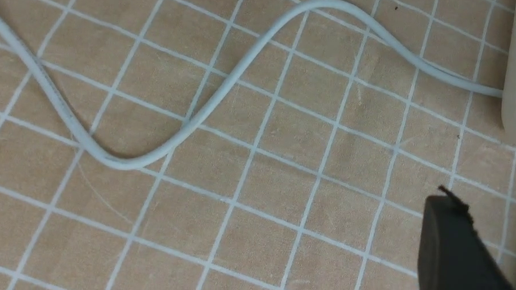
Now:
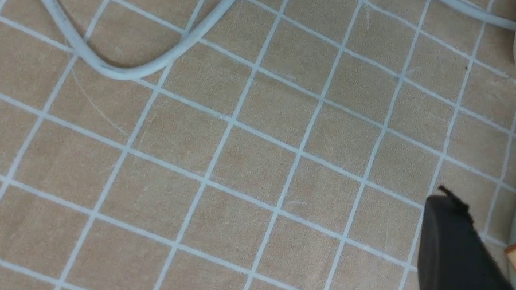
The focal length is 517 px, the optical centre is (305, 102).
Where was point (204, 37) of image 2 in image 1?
[204, 123]
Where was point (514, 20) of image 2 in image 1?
[500, 88]
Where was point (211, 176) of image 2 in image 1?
[214, 260]
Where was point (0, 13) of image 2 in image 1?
[10, 113]
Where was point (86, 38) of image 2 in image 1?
[92, 132]
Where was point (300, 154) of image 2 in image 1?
[301, 231]
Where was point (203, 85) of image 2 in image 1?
[204, 169]
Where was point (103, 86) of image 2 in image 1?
[108, 176]
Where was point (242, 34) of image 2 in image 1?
[239, 118]
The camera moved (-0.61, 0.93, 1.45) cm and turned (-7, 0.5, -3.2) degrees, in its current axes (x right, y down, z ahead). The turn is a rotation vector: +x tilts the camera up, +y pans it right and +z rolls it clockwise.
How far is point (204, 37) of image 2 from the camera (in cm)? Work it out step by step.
In image 1: (204, 123)
Lens distortion: small
Corrected for the turn = (204, 123) rotated by (7, -0.5, 3.2) degrees = (200, 54)
Disparity in y = 54 − 37 = 17 px
Pixels from centre = 54 − 102 = -48 px
Depth = (focal length × move down − pixels from centre × move ahead) ÷ disparity = (517 × 0.93 − (-48) × 1.45) ÷ 17 = (480.81 − (-69.6)) ÷ 17 = 550.41 ÷ 17 = 32.4 cm
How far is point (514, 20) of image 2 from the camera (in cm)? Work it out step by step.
In image 1: (500, 88)
Lens distortion: small
Corrected for the turn = (500, 88) rotated by (7, -0.5, 3.2) degrees = (499, 35)
Disparity in x = 499 − 514 = -15 px
Pixels from centre = 499 − 305 = 194 px
Depth = (focal length × move right − pixels from centre × move ahead) ÷ disparity = (517 × (-0.61) − 194 × 1.45) ÷ (-15) = (-315.37 − 281.3) ÷ (-15) = -596.67 ÷ (-15) = 39.8 cm
